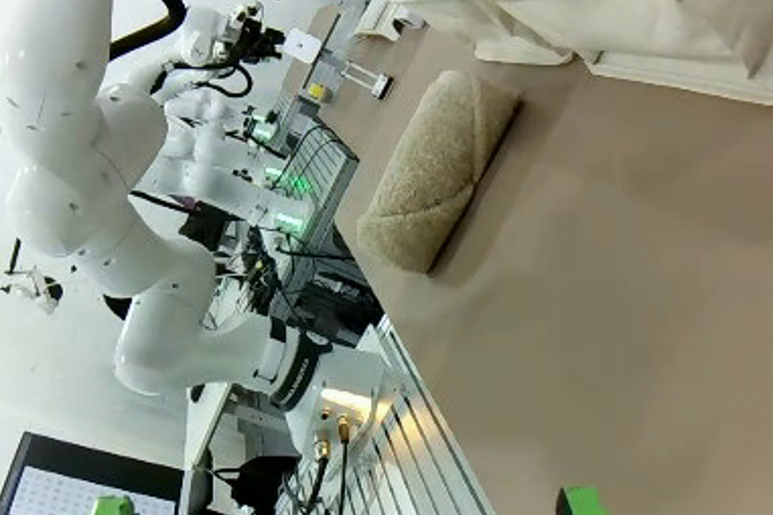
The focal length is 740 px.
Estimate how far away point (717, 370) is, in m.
0.361
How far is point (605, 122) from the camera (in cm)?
55.6
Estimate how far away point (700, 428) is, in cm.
35.6
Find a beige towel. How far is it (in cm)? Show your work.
Pixel: (439, 163)
Edge pixels: (388, 260), (480, 82)
Span in pixels = sqrt((480 - 388)^2 + (260 - 82)^2) = 200 px
Actual span ≈ 19.9 cm
Depth = focal length * actual span / span in pixels = 740 * 19.9 / 200 = 73.6 cm
